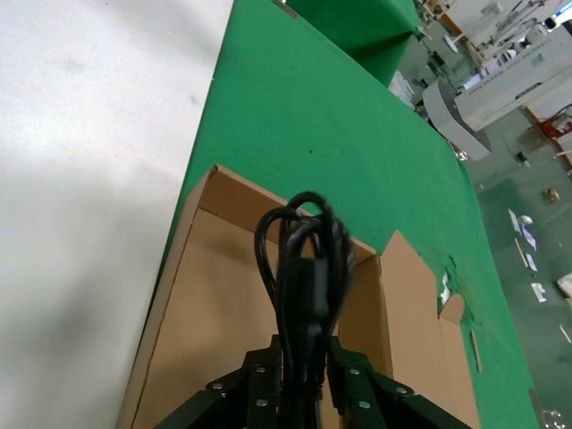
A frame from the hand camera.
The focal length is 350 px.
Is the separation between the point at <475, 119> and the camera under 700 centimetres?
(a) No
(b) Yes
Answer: (b)
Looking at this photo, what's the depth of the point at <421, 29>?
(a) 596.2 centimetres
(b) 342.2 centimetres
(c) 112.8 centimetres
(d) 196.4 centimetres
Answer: (c)
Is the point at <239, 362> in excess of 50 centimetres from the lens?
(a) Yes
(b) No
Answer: (b)
